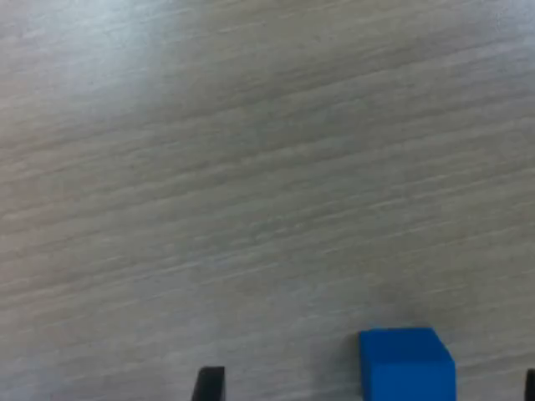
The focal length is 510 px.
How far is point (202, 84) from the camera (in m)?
0.167
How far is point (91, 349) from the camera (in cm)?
18.1
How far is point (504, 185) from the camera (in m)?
0.171
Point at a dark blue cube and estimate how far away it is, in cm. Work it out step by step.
Location: (407, 365)
Edges: (361, 364), (454, 364)
Apparent size = 454 - 361 = 93 px
True size ≈ 3.0 cm
Depth = focal length × true size / apparent size = 510 × 3.0 / 93 = 16.5 cm
